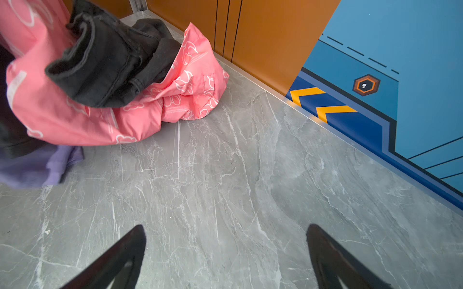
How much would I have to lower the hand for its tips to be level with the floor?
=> ~212 mm
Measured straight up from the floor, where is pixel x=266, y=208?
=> ~0 mm
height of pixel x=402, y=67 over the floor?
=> ~164 mm
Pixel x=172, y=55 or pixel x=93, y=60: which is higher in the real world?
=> Pixel x=93, y=60
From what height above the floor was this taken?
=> ~318 mm
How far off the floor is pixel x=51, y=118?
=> ~127 mm
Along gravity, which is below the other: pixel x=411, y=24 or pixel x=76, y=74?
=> Pixel x=76, y=74
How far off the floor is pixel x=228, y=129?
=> ~0 mm
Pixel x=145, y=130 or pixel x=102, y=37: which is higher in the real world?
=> Pixel x=102, y=37
